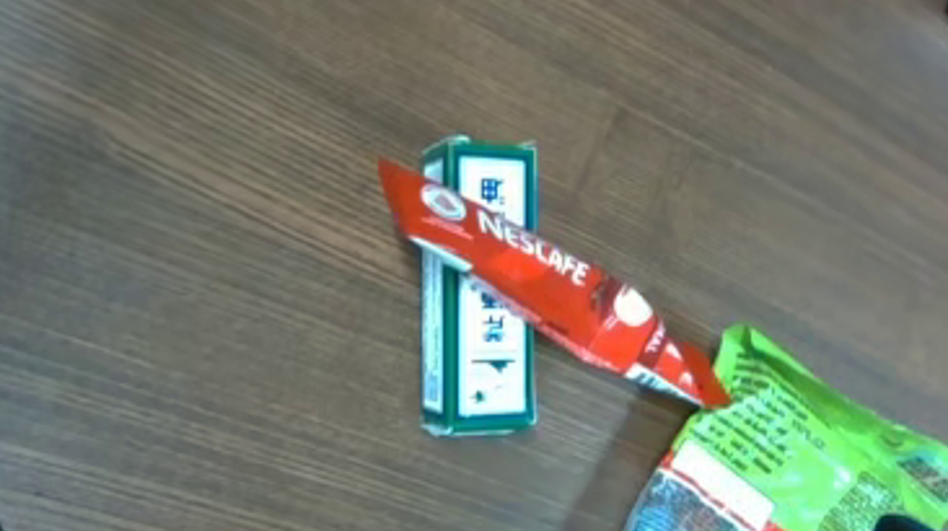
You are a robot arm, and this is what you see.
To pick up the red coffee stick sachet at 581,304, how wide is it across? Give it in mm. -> 26 millimetres
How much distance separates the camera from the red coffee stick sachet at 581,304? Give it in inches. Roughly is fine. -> 11 inches
